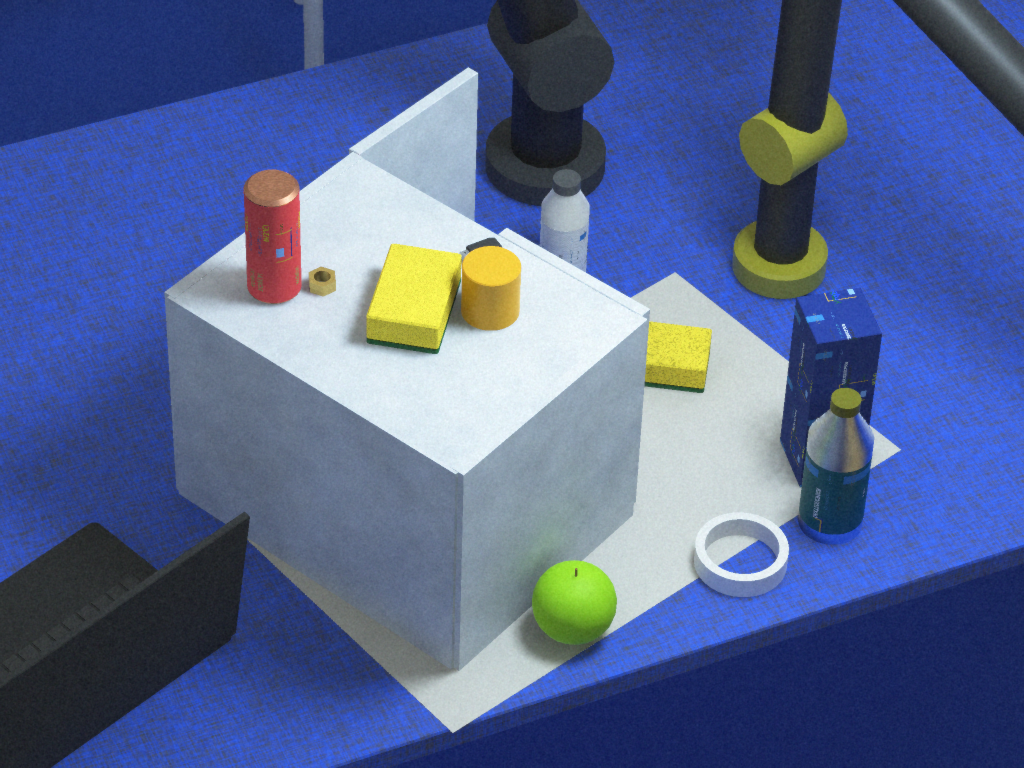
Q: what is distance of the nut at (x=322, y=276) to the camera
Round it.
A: about 339 centimetres
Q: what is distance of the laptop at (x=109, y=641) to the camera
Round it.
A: about 322 centimetres
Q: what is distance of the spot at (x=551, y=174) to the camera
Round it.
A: about 388 centimetres
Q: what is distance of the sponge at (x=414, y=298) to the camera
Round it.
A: about 332 centimetres
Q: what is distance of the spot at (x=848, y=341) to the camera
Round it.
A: about 345 centimetres
